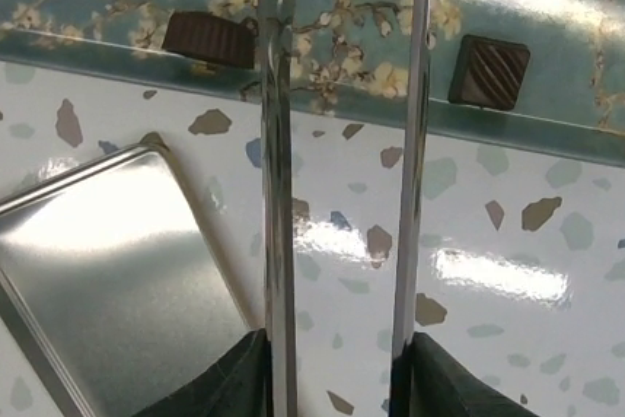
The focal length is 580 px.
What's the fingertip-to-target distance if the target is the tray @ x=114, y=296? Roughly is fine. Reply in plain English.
The separation between the fingertips and the tray @ x=114, y=296 measures 18 cm.
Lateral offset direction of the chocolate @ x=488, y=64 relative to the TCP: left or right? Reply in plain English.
In this image, the chocolate @ x=488, y=64 sits on the gripper's right.
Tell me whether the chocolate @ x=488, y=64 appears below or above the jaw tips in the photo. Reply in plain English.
The chocolate @ x=488, y=64 appears above the jaw tips in the photo.
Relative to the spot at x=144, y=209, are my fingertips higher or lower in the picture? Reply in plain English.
The fingertips are lower in the picture.
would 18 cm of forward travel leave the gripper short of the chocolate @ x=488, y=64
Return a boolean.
False
